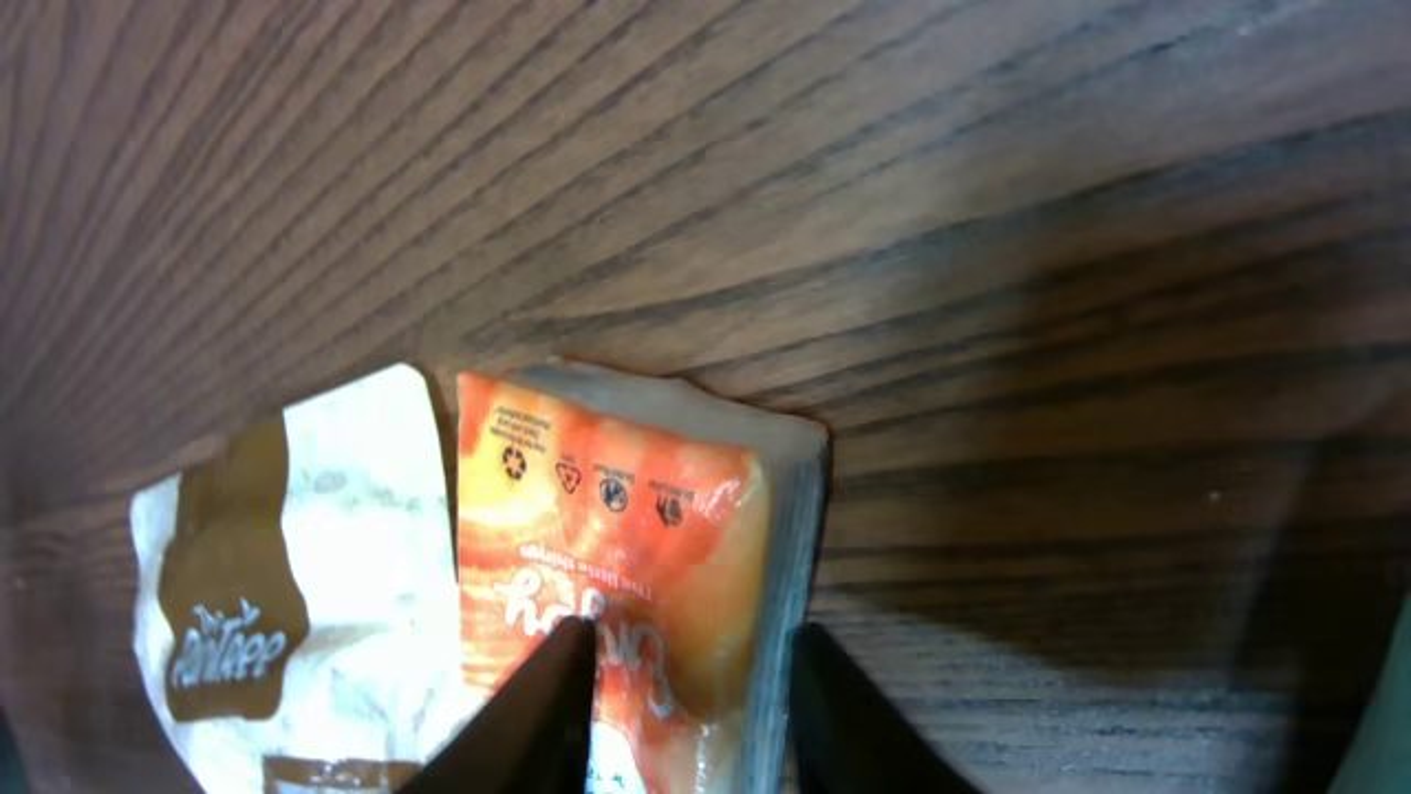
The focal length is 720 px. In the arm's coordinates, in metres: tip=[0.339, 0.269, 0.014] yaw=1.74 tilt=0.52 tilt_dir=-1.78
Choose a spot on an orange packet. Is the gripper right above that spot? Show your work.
Orange packet: at (629, 519)
Spot straight below the gripper: (697, 656)
Offset right in the picture ≈ -0.010 m
Offset up in the picture ≈ 0.018 m
Picture right, in the arm's axes = (cos(yaw), sin(yaw)) = (cos(1.74), sin(1.74)) = (-0.168, 0.986)
Picture up, in the arm's axes = (-sin(yaw), cos(yaw)) = (-0.986, -0.168)
Move = offset right × picture right + offset up × picture up = -0.010 × (-0.168, 0.986) + 0.018 × (-0.986, -0.168) = (-0.016, -0.013) m
Goal = tip + move = (0.339, 0.269) + (-0.016, -0.013) = (0.323, 0.256) m
Length of the move = √((-0.016)² + (-0.013)²) = 0.021 m
Lined up (within 0.02 m)? 0.021 ≥ 0.02, so no
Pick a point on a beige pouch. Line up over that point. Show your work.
Beige pouch: at (289, 596)
Spot straight below the gripper: (697, 656)
Offset right in the picture ≈ -0.102 m
Offset up in the picture ≈ -0.023 m (as if seen from straight overhead; perspective puts the point's pixel above the landing spot)
Picture right, in the arm's axes = (cos(yaw), sin(yaw)) = (cos(1.74), sin(1.74)) = (-0.168, 0.986)
Picture up, in the arm's axes = (-sin(yaw), cos(yaw)) = (-0.986, -0.168)
Move = offset right × picture right + offset up × picture up = -0.102 × (-0.168, 0.986) + (-0.023) × (-0.986, -0.168) = (0.040, -0.097) m
Goal = tip + move = (0.339, 0.269) + (0.040, -0.097) = (0.379, 0.172) m
Length of the move = √(0.040² + (-0.097)²) = 0.105 m
Lined up already (within 0.02 m)? 0.105 ≥ 0.02, so no
